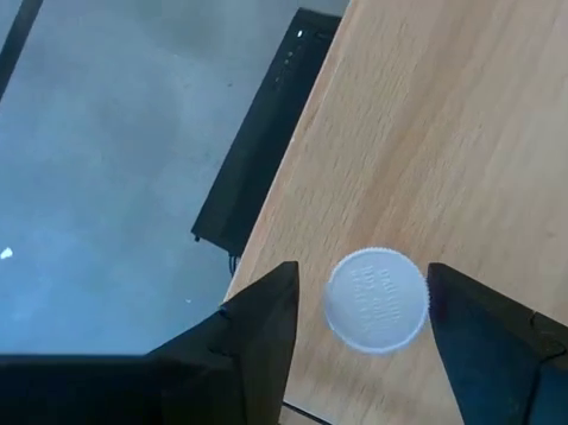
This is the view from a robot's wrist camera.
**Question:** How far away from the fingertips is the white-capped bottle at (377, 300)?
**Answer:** 2.5 cm

